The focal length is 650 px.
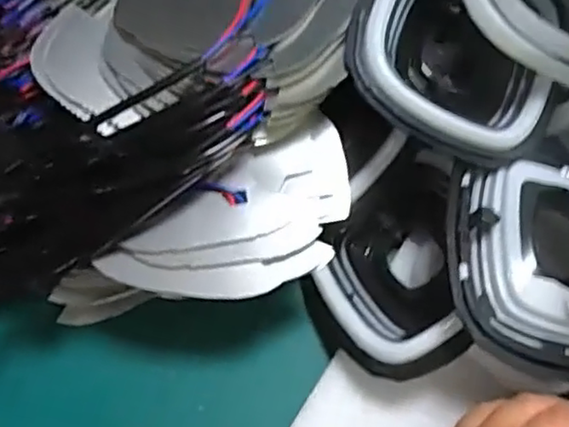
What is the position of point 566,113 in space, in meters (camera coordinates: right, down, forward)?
(0.171, -0.060, 0.373)

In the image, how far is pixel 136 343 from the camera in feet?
1.425

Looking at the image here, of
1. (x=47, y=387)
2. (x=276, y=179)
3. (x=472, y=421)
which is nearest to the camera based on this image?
(x=472, y=421)

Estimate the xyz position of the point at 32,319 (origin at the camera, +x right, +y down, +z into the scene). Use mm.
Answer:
(-154, 65, 442)

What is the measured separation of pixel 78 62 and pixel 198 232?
11.7cm

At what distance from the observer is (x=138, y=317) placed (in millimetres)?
441

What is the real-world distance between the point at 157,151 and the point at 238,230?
6.1 centimetres

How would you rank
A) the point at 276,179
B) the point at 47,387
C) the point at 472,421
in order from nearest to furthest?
the point at 472,421, the point at 276,179, the point at 47,387

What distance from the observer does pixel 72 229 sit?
1.259ft

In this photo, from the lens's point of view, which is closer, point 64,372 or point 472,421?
point 472,421

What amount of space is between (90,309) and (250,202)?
13.9cm

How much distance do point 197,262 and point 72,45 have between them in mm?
143

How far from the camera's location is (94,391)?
42.3 centimetres

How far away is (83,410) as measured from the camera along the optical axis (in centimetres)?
41.9

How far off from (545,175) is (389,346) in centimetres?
13.0

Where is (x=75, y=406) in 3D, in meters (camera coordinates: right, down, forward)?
(-0.122, 0.114, 0.419)

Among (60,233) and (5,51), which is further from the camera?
(5,51)

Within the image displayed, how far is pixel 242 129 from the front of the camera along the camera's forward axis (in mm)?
359

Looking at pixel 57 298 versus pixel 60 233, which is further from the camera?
pixel 57 298

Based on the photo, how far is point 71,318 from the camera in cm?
43.8

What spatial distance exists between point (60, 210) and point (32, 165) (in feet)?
0.099

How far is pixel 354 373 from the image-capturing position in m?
0.389

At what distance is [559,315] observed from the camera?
320 mm
